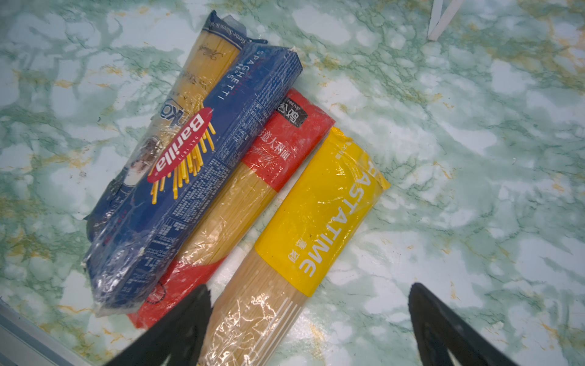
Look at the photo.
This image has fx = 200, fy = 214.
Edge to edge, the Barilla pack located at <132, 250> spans six centimetres.
